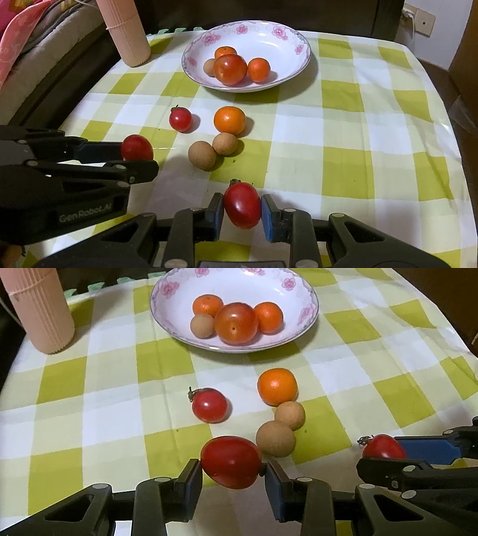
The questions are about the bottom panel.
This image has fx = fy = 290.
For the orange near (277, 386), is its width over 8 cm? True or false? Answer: False.
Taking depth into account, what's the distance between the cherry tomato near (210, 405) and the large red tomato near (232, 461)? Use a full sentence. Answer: distance from the cherry tomato near (210, 405) to the large red tomato near (232, 461) is roughly 9.0 cm
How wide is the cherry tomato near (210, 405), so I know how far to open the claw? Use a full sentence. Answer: Side to side, the width of the cherry tomato near (210, 405) is about 3.3 cm.
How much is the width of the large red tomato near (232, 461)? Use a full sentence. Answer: The large red tomato near (232, 461) measures 3.3 cm across.
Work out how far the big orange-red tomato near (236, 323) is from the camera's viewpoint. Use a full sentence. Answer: The big orange-red tomato near (236, 323) has a depth from the camera of 25.8 cm.
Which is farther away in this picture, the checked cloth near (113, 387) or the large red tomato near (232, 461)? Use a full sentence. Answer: Of the checked cloth near (113, 387) and the large red tomato near (232, 461), the more distant from the viewpoint is the checked cloth.
